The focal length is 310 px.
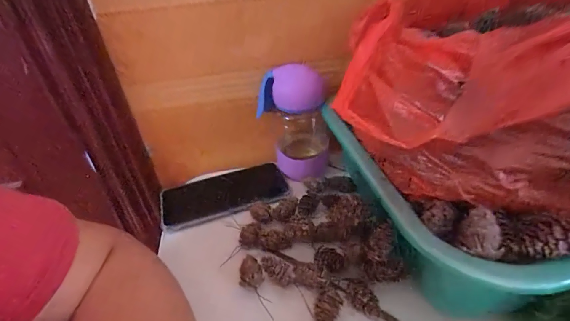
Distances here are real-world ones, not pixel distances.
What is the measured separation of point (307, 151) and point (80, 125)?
29.6 centimetres

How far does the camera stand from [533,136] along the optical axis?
0.610 feet

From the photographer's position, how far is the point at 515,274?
0.175 metres

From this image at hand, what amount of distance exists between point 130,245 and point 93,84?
0.683 ft

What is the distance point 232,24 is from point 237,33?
0.63 inches

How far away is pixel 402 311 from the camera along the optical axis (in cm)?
27.9

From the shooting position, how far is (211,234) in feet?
1.183

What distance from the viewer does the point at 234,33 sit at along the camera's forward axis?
51.7 centimetres

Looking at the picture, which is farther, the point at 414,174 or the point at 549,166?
the point at 414,174

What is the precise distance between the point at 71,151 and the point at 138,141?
0.273 feet

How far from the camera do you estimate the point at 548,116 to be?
0.584 ft

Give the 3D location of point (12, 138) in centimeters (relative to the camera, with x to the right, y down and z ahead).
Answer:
(-33.3, -2.7, 38.5)

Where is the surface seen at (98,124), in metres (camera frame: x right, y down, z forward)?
(-0.238, -0.046, 0.401)

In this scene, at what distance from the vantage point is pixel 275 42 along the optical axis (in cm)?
46.9

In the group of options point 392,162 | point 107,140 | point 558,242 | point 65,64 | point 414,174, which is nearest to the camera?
point 558,242

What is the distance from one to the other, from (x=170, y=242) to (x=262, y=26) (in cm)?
31.0

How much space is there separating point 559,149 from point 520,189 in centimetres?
3.1

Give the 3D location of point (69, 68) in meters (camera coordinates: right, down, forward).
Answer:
(-0.247, -0.106, 0.360)

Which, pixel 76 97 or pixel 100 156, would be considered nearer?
pixel 76 97

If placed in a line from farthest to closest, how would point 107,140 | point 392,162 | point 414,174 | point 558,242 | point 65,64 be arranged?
point 107,140 → point 65,64 → point 392,162 → point 414,174 → point 558,242

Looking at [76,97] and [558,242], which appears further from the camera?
[76,97]

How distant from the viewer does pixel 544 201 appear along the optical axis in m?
0.198

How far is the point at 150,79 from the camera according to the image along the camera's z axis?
407mm
